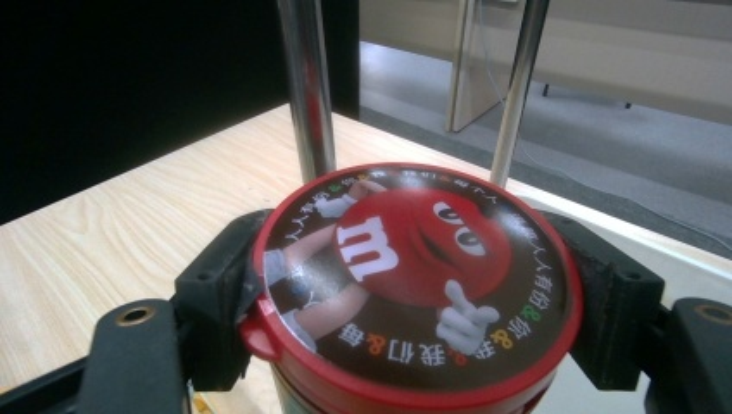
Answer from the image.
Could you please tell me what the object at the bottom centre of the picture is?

A red-lidded M&M's tub

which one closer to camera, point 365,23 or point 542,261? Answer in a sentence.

I'd say point 542,261.

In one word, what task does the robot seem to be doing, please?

Grasping

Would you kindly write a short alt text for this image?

A black gripper holds a round M&M's container by its red-rimmed lid near a light wooden tabletop.

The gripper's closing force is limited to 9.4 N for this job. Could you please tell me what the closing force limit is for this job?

The closing force limit is 9.4 N.

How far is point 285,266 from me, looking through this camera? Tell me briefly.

Roughly 2.9 inches from the viewpoint.

